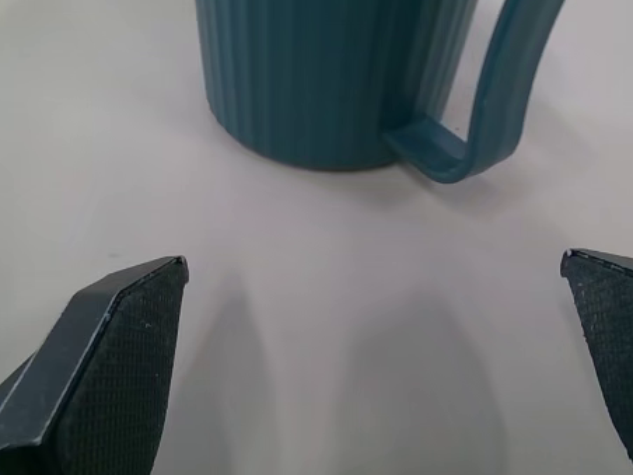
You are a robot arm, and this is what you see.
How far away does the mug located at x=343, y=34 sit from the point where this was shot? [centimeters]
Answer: 12.8 centimeters
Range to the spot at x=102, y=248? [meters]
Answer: 0.131 meters
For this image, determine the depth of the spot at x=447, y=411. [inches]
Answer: 4.3 inches
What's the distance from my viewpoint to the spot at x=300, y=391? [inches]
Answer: 4.4 inches
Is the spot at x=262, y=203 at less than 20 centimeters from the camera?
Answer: yes
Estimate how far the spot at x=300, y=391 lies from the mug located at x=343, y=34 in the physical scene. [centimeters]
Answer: 8.0 centimeters
